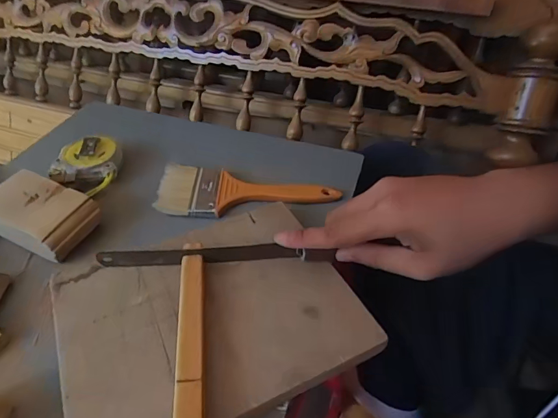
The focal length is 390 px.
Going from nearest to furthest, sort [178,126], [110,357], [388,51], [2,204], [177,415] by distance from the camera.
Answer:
[177,415] < [110,357] < [2,204] < [178,126] < [388,51]

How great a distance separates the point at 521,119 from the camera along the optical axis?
0.660 m

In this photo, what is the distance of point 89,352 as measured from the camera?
0.270m

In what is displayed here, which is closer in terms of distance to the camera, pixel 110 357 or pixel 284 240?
pixel 110 357

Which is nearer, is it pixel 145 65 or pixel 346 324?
pixel 346 324

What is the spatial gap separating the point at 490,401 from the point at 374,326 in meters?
0.180

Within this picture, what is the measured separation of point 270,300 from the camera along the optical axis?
0.306m

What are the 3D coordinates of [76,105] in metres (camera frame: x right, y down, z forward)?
(-0.490, -0.251, 0.889)

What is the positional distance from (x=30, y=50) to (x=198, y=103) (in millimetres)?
543

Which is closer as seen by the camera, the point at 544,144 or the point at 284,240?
the point at 284,240

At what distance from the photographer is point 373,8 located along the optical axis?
707 millimetres

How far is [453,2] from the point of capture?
667 millimetres

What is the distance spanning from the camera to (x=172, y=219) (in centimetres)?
38.6

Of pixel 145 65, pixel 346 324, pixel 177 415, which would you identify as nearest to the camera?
pixel 177 415

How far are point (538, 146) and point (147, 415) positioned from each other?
76.2 cm

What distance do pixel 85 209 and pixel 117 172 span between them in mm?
86

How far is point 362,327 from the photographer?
29.4 cm

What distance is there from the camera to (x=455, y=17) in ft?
2.233

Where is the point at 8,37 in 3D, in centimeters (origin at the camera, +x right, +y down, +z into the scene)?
(-66.7, -42.4, 88.2)

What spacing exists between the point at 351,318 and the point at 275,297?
0.190 feet

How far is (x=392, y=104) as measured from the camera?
802mm

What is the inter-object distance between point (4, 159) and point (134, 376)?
972mm

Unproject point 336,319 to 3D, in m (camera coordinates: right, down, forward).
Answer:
(0.041, 0.081, 0.300)
